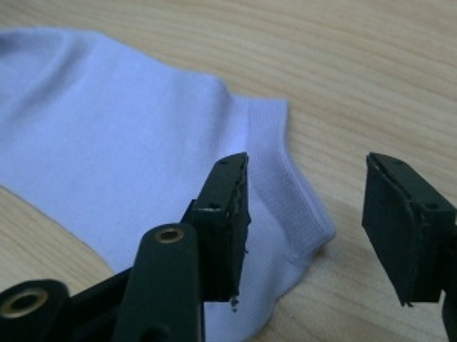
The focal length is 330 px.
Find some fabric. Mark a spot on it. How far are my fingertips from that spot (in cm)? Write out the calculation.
Where the fingertips would meet: pixel (304, 177), depth ≈ 11.2 cm
Fabric: pixel (97, 129), depth ≈ 14.4 cm
Ahead = object depth - fingertip depth = 14.4 - 11.2 = 3.2 cm
Right of the fingertips ≈ -8.7 cm
Down from the fingertips ≈ -1.9 cm
Distance = √(ahead² + right² + down²) = √(3.2² + (-8.7)² + (-1.9)²) = 9.5 cm
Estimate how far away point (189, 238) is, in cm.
6.6
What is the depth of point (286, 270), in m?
0.114
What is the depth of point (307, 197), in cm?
11.9
